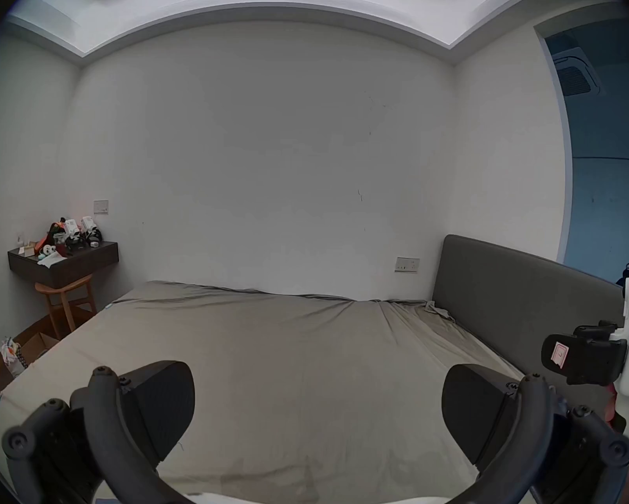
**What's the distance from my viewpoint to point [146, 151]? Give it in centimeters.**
106.8 centimeters

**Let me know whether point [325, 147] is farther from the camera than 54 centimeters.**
yep

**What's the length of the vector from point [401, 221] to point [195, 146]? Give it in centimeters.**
134.3 centimeters

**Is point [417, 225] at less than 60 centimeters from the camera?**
nope

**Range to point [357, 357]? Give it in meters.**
0.800 meters

